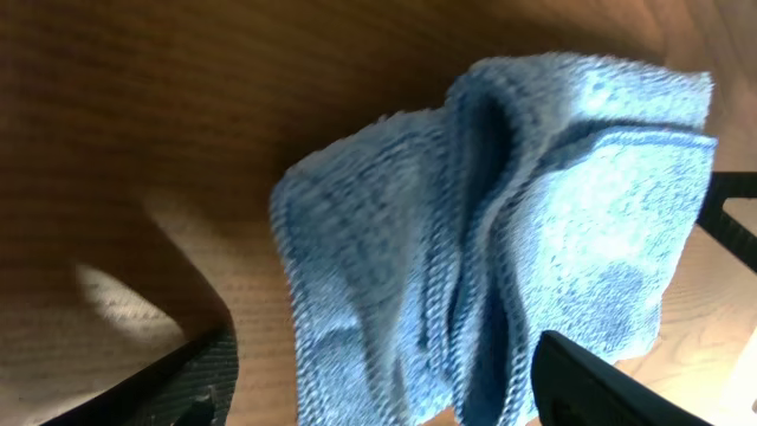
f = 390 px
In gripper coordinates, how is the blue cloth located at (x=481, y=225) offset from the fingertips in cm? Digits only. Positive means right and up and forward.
(+2.7, +2.5, +1.8)
